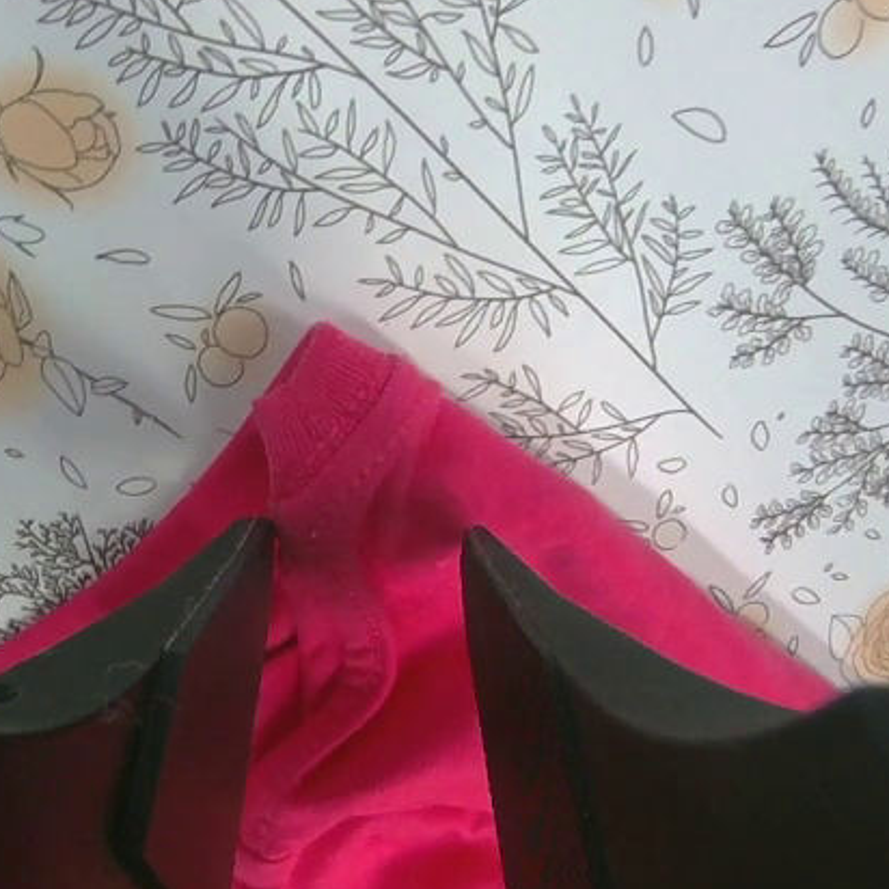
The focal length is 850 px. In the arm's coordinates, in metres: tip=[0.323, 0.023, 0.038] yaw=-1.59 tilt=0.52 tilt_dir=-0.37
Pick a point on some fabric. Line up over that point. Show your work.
Fabric: at (367, 838)
Spot straight below the gripper: (353, 529)
Offset right in the image ≈ 0.004 m
Offset up in the image ≈ -0.085 m
Image right, in the arm's axes = (cos(yaw), sin(yaw)) = (cos(-1.59), sin(-1.59)) = (-0.019, -1.000)
Image up, in the arm's axes = (-sin(yaw), cos(yaw)) = (1.000, -0.019)
Move = offset right * image right + offset up * image up = 0.004 * (-0.019, -1.000) + (-0.085) * (1.000, -0.019) = (-0.085, -0.002) m
Target = tip + move = (0.323, 0.023) + (-0.085, -0.002) = (0.238, 0.021) m
Length of the move = sqrt((-0.085)^2 + (-0.002)^2) = 0.085 m
Already lined up (within 0.02 m)? 0.085 >= 0.02, so no
